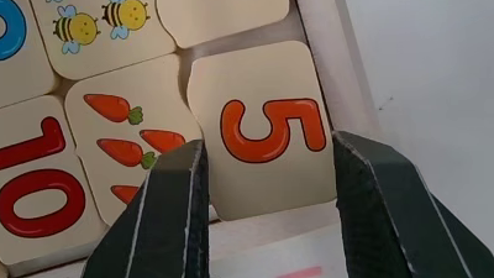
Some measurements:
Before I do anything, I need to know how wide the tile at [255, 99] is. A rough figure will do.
Close to 1 in.

